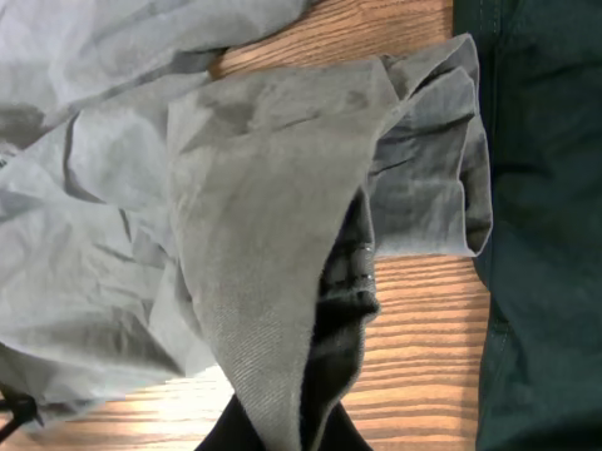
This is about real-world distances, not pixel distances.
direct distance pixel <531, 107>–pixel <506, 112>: 0.011 meters.
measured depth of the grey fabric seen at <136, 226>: 0.283 meters.
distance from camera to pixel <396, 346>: 0.266 meters.
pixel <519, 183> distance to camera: 0.209 meters.
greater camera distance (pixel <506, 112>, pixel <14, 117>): Pixel <14, 117>.
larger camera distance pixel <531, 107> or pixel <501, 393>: Pixel <501, 393>.
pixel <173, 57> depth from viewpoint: 0.235 meters.
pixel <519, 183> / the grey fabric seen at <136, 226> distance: 0.240 meters.
